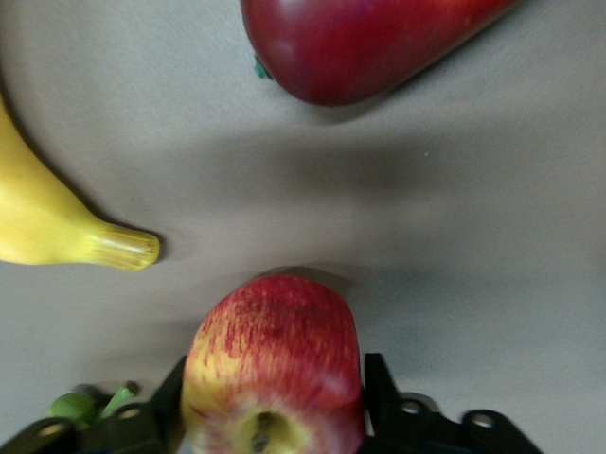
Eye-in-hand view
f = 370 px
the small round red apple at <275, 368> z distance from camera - 11 cm
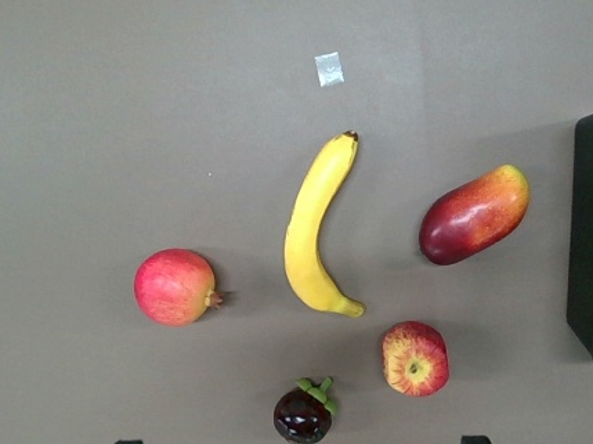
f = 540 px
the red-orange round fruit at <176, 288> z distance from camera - 52 cm
